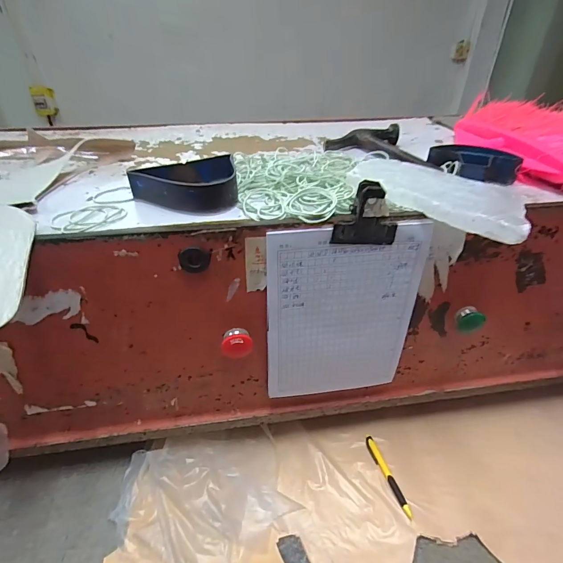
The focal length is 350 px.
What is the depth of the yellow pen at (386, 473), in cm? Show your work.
Edges: (366, 436), (411, 520)
Actual size across the view ≈ 15.0 cm
Size in pixels = √((411 - 366)² + (520 - 436)²) = 95 px
Distance from the camera = focal length × actual size / size in pixels = 350 × 15.0 / 95 = 55.3 cm
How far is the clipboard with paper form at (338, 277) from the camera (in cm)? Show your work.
Edges: (363, 181), (363, 388)
Actual size across the view ≈ 26.2 cm
Size in pixels = 388 - 181 = 207 px
Distance from the camera = focal length × actual size / size in pixels = 350 × 26.2 / 207 = 44.3 cm
